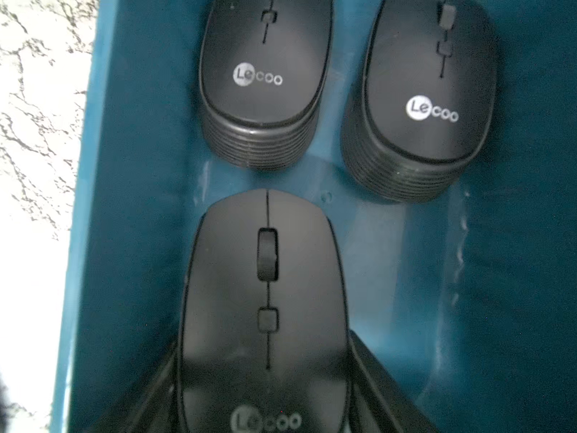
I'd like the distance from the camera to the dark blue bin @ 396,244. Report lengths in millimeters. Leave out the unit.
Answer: 135
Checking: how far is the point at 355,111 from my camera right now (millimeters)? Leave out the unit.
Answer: 112
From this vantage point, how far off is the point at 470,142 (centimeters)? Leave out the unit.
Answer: 10.6
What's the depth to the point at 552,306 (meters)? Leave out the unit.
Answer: 0.098
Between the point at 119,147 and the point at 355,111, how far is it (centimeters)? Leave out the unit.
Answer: 9.5
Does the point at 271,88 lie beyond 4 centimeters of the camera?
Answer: yes
